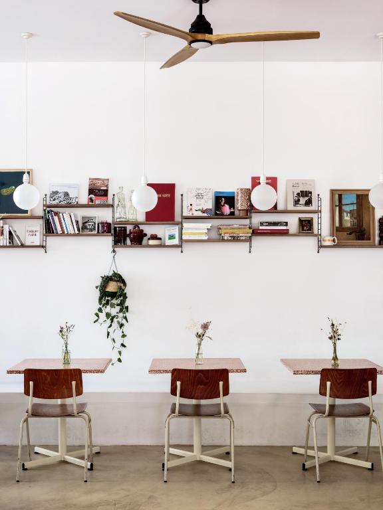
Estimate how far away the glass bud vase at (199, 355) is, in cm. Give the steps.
Edges: (199, 347), (199, 365)
Real size ≈ 14.7 cm
Size in pixels = 365 - 347 = 18 px
Focal length ≈ 520 px
Depth = focal length * real size / size in pixels = 520 * 14.7 / 18 = 424.7 cm
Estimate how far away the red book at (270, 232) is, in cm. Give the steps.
Edges: (252, 231), (289, 232)
Real size ≈ 33.8 cm
Size in pixels = sqrt((289 - 252)^2 + (232 - 231)^2) = 37 px
Depth = focal length * real size / size in pixels = 520 * 33.8 / 37 = 475.0 cm
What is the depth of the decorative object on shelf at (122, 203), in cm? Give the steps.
Edges: (122, 186), (122, 221)
Real size ≈ 32.5 cm
Size in pixels = 221 - 186 = 35 px
Depth = focal length * real size / size in pixels = 520 * 32.5 / 35 = 482.9 cm
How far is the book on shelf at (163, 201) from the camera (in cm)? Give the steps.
Edges: (160, 183), (160, 222)
Real size ≈ 36.4 cm
Size in pixels = 222 - 183 = 39 px
Depth = focal length * real size / size in pixels = 520 * 36.4 / 39 = 485.3 cm
